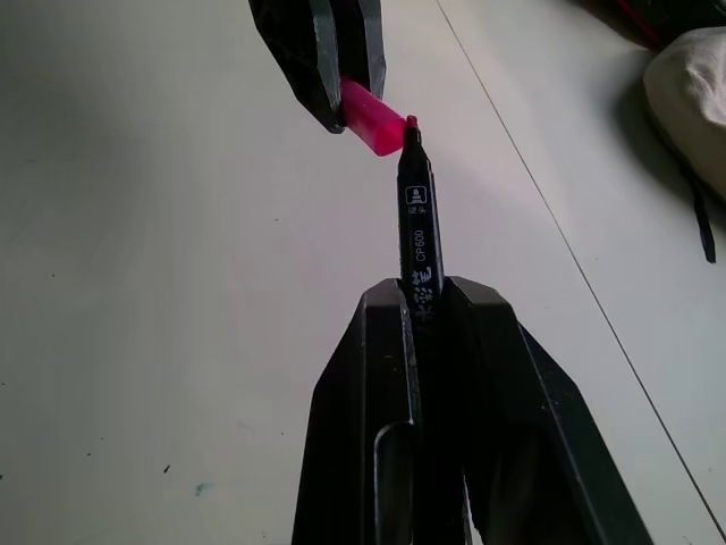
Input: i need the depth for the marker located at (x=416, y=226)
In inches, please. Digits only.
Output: 3.9
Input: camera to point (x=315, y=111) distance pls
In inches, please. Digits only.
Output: 5.4
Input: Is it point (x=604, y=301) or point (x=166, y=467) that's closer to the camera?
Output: point (x=166, y=467)
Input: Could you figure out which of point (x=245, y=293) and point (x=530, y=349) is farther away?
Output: point (x=245, y=293)
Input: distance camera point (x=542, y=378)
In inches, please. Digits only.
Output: 2.5
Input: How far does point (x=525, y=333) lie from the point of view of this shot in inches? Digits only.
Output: 2.8
